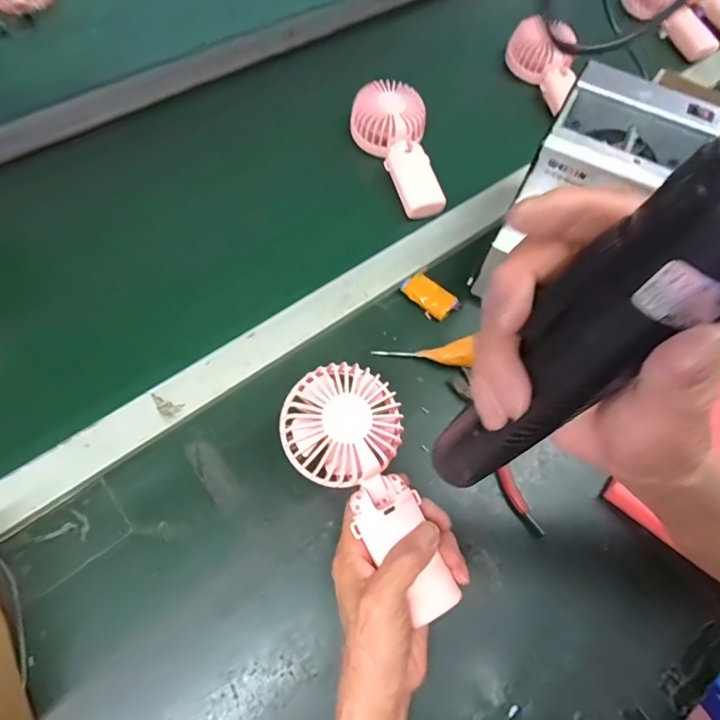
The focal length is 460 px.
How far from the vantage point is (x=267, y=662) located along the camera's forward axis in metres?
0.327

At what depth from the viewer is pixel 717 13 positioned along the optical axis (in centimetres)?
68.4

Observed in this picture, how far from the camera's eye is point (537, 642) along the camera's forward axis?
341 millimetres

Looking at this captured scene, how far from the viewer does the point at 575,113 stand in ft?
1.363

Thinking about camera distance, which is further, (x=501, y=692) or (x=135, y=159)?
(x=135, y=159)

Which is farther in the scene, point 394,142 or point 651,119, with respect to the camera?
point 394,142

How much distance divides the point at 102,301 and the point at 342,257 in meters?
0.397

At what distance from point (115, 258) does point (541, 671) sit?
0.768 metres

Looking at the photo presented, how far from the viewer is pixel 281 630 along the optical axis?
1.104 ft

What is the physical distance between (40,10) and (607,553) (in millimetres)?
947

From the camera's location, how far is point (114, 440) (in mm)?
388

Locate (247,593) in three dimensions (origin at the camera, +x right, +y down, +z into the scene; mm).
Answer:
(-85, 175, 347)

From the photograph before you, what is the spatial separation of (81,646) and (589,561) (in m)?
0.381

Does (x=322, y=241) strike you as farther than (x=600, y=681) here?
Yes

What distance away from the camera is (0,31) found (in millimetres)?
621

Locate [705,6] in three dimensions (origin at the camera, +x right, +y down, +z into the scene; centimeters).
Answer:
(51.8, -53.0, 69.3)

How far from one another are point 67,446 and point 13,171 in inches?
18.48

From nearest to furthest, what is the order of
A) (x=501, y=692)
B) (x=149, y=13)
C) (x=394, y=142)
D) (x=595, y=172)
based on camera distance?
(x=501, y=692)
(x=595, y=172)
(x=394, y=142)
(x=149, y=13)

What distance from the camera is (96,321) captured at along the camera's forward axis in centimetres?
73.0

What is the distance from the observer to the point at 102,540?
0.351m

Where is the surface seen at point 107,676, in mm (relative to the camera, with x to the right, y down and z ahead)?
(-173, 217, 317)

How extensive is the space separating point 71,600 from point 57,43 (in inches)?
29.38

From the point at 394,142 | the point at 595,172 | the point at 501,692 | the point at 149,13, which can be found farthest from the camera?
the point at 149,13
